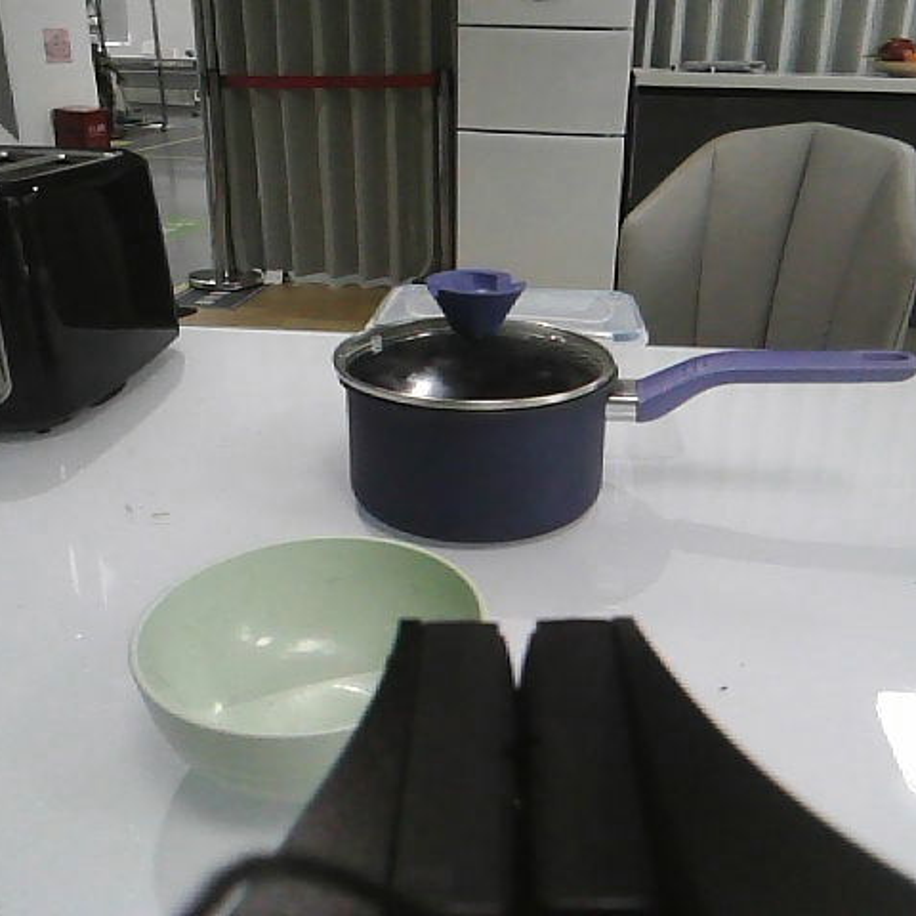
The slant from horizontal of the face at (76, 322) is 88 deg.
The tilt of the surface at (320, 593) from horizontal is 87 deg.
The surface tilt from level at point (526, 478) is 89 deg.
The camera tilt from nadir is 65 deg.
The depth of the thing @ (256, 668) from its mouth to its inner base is 0.056 metres.
